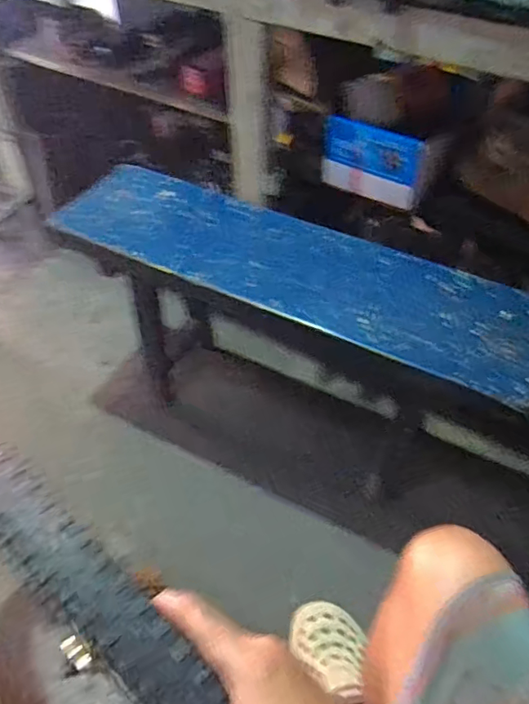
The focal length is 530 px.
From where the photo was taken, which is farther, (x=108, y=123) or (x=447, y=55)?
(x=108, y=123)

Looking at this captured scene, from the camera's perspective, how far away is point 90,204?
0.962m

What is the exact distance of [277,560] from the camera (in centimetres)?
108.3

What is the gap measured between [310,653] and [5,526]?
25.86 inches

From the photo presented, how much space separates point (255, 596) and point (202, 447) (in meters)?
0.310

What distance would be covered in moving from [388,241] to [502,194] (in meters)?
0.239

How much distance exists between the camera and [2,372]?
1.349 meters

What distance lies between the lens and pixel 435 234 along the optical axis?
3.581ft

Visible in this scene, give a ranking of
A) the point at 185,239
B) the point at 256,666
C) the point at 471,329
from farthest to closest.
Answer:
the point at 185,239 > the point at 471,329 > the point at 256,666

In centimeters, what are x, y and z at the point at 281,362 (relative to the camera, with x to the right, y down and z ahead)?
(4.4, 2.2, 128.9)

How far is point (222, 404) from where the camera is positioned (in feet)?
4.241

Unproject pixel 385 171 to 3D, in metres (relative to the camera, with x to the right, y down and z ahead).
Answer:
(0.220, -0.327, 0.919)

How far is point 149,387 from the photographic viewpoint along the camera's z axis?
46.58 inches

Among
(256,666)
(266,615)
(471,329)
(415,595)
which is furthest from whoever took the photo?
(266,615)

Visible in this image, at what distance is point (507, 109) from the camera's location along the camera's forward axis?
798 mm

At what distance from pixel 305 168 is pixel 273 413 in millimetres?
545

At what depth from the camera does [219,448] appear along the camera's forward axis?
1.147 m

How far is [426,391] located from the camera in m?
1.148

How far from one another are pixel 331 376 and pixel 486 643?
0.819 metres

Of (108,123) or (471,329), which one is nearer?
(471,329)

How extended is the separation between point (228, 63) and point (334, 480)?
32.26 inches

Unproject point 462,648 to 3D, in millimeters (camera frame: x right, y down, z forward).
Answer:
(177, 262, 475)
